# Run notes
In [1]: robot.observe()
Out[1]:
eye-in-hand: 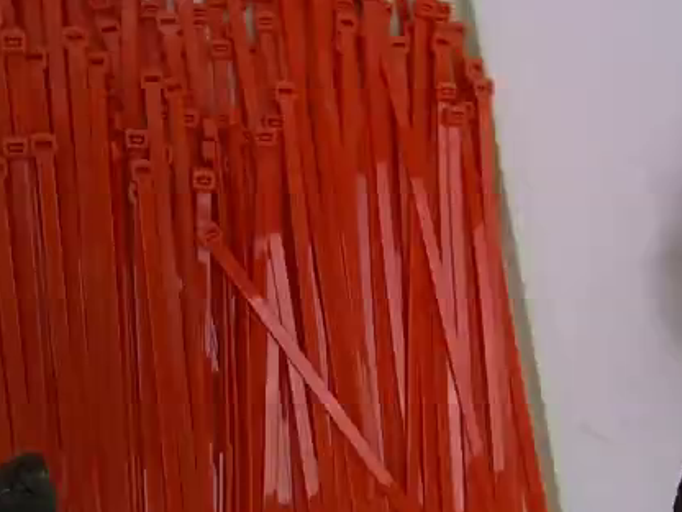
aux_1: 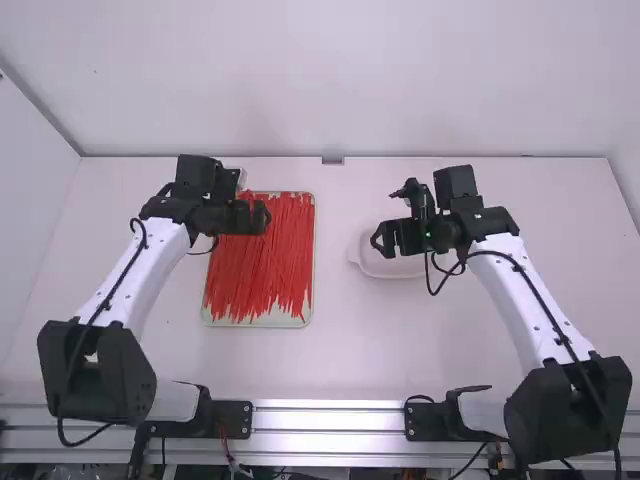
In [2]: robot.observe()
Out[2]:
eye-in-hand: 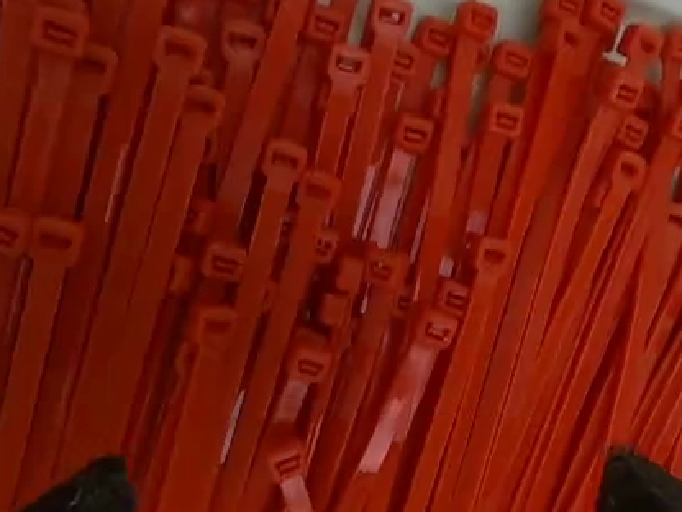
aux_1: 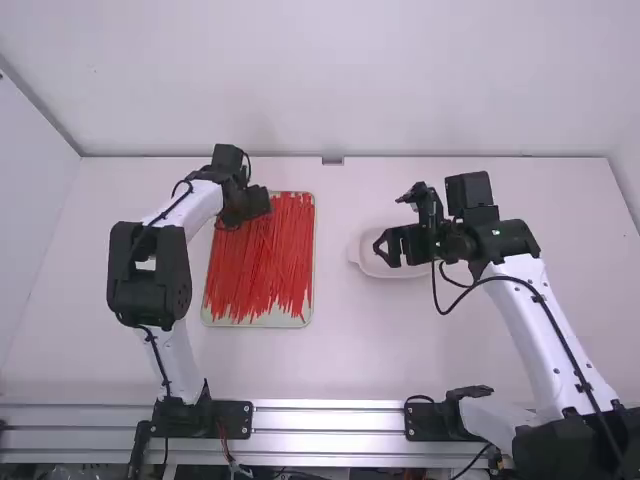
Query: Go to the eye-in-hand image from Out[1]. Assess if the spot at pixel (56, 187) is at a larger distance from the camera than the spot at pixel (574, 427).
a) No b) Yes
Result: a) No
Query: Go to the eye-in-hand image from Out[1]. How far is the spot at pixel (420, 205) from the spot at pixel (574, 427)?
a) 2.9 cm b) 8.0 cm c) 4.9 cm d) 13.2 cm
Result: d) 13.2 cm
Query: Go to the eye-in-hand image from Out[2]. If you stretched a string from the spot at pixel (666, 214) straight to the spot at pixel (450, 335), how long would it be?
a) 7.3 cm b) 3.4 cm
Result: a) 7.3 cm
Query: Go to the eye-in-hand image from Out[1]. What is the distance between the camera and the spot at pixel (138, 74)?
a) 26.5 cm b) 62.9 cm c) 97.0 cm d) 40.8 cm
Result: a) 26.5 cm
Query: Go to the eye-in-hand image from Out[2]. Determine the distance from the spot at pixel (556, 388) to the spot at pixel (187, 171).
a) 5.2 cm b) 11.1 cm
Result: b) 11.1 cm
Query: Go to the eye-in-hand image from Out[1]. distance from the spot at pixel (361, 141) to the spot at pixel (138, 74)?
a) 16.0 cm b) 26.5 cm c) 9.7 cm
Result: c) 9.7 cm
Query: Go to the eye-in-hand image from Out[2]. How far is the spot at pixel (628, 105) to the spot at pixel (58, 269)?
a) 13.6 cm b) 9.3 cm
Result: a) 13.6 cm
